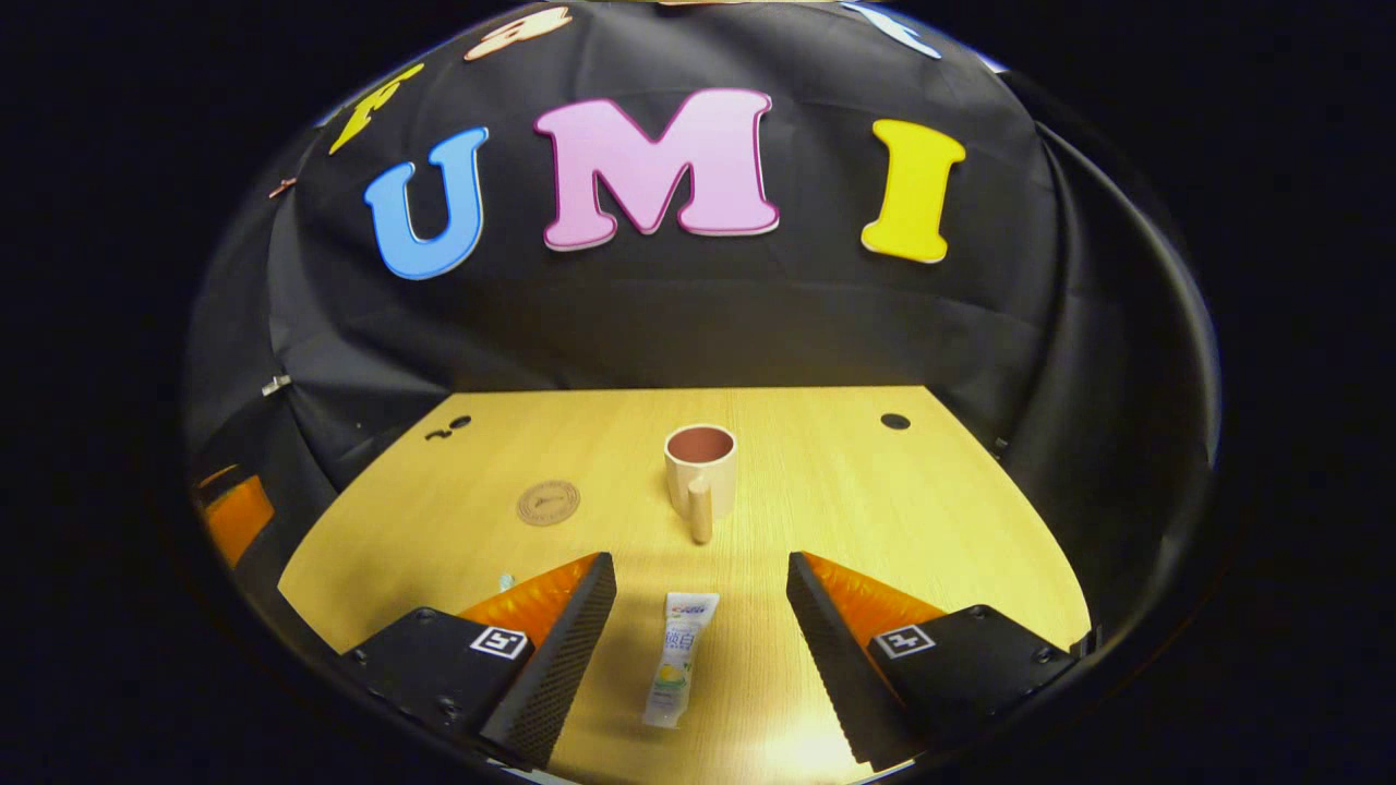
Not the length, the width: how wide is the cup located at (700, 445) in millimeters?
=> Width-wise, the cup located at (700, 445) comes in at 71 mm.
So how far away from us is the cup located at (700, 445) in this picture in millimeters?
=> The distance from the camera to the cup located at (700, 445) is 411 mm.
